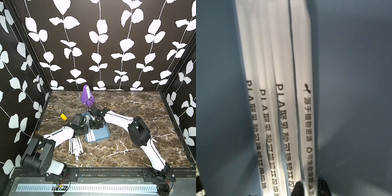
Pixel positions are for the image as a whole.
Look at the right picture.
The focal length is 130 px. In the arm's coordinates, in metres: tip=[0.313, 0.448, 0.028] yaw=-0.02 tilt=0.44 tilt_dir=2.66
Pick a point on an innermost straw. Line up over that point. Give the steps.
Innermost straw: pixel (308, 133)
Going straight down, the gripper lands at: (309, 185)
Offset right in the image ≈ -0.001 m
Offset up in the image ≈ 0.040 m
Image right, in the arm's axes = (cos(yaw), sin(yaw)) = (cos(-0.02), sin(-0.02)) = (1.000, -0.020)
Image up, in the arm's axes = (-sin(yaw), cos(yaw)) = (0.020, 1.000)
Move = offset right × image right + offset up × image up = -0.001 × (1.000, -0.020) + 0.040 × (0.020, 1.000) = (0.000, 0.040) m
Target = tip + move = (0.313, 0.448) + (0.000, 0.040) = (0.313, 0.488) m
Length of the move = √(0.000² + 0.040²) = 0.040 m
Lined up already (within 0.02 m)? 0.040 ≥ 0.02, so no
